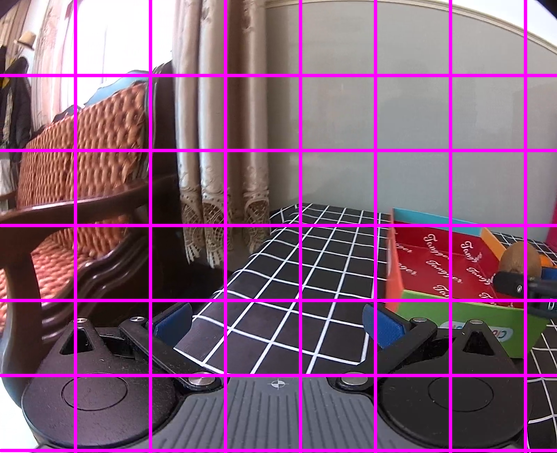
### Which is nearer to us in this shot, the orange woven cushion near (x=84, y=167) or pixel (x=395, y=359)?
In this photo, of the orange woven cushion near (x=84, y=167) and pixel (x=395, y=359), the one closer to the camera is pixel (x=395, y=359).

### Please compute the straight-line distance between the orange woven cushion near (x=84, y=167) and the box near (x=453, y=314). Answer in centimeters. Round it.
Between the orange woven cushion near (x=84, y=167) and the box near (x=453, y=314), the distance is 98 cm.

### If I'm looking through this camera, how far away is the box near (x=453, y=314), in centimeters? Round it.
The camera is separated from the box near (x=453, y=314) by 16 cm.

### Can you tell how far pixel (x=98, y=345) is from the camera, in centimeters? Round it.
The estimated depth of pixel (x=98, y=345) from the camera is 6 cm.

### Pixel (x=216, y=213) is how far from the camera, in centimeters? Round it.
The range from the camera to pixel (x=216, y=213) is 56 cm.

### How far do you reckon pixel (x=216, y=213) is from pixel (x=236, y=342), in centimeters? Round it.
Measured in 3D, the distance from pixel (x=216, y=213) to pixel (x=236, y=342) is 39 cm.

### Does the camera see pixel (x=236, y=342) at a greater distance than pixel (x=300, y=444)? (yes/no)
yes

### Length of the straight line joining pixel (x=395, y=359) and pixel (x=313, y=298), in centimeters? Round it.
The distance from pixel (x=395, y=359) to pixel (x=313, y=298) is 21 cm.

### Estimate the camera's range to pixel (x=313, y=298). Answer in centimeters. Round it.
Along the camera's viewing axis, pixel (x=313, y=298) is 27 cm out.

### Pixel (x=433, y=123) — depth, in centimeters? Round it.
As far as I can tell, pixel (x=433, y=123) is 47 cm from the camera.

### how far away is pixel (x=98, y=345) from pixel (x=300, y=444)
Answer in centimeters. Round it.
From pixel (x=300, y=444) to pixel (x=98, y=345) it is 7 cm.

